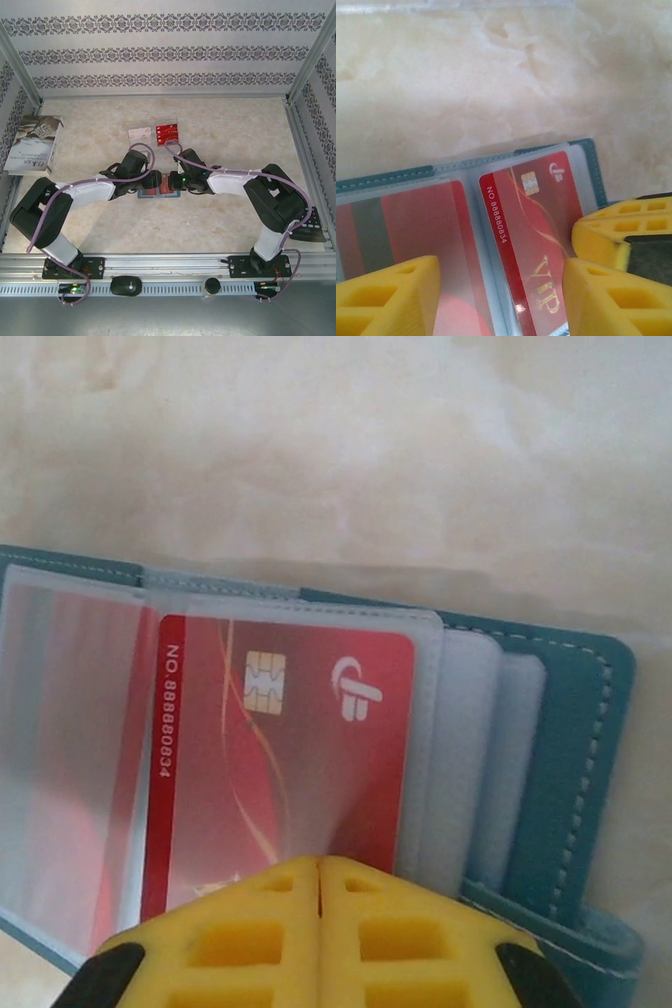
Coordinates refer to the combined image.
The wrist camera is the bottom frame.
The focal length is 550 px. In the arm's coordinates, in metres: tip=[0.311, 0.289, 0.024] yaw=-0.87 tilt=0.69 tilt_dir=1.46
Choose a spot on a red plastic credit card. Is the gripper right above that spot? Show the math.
Red plastic credit card: at (284, 742)
Spot straight below the gripper: (355, 862)
Gap right in the picture ≈ -0.006 m
Gap up in the picture ≈ 0.024 m
Picture right, in the arm's axes = (cos(yaw), sin(yaw)) = (cos(-0.87), sin(-0.87)) = (0.645, -0.764)
Picture up, in the arm's axes = (-sin(yaw), cos(yaw)) = (0.764, 0.645)
Move = gap right × picture right + gap up × picture up = -0.006 × (0.645, -0.764) + 0.024 × (0.764, 0.645) = (0.014, 0.020) m
New position = tip + move = (0.311, 0.289) + (0.014, 0.020) = (0.325, 0.309) m
Length of the move = √(0.014² + 0.020²) = 0.024 m
Lined up (within 0.02 m)? 0.024 ≥ 0.02, so no
